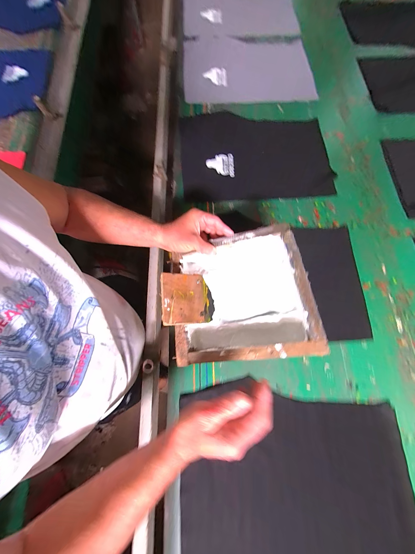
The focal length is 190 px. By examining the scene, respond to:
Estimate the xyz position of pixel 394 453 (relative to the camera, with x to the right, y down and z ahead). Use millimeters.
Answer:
(388, 367, 387)

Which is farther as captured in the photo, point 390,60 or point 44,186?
point 390,60

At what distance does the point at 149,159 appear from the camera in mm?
1572

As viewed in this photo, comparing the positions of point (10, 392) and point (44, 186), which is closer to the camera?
point (10, 392)

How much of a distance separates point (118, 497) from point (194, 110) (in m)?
0.961

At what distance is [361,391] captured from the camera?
0.433 meters

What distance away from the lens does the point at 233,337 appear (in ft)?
1.219

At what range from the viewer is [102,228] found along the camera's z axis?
1.272 feet

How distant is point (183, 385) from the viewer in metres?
0.447

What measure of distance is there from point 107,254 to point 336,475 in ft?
3.930

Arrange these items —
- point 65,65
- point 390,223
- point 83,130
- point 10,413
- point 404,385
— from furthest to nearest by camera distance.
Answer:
point 83,130 > point 65,65 > point 390,223 > point 404,385 > point 10,413

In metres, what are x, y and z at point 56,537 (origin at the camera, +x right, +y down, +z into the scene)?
(-0.186, 0.319, 0.229)

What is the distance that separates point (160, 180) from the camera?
585mm

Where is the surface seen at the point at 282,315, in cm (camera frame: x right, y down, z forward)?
(14.3, 7.4, 35.4)

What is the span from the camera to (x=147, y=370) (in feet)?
1.244

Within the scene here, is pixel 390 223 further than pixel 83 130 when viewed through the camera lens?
No

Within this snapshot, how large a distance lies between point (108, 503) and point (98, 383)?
0.142 metres

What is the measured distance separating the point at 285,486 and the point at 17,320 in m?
0.531

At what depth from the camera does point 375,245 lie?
0.534 metres

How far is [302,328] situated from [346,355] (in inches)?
8.90

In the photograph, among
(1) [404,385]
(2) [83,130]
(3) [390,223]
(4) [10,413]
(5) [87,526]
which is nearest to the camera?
(4) [10,413]

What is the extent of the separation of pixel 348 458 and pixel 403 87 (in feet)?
4.596

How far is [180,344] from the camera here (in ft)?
1.149
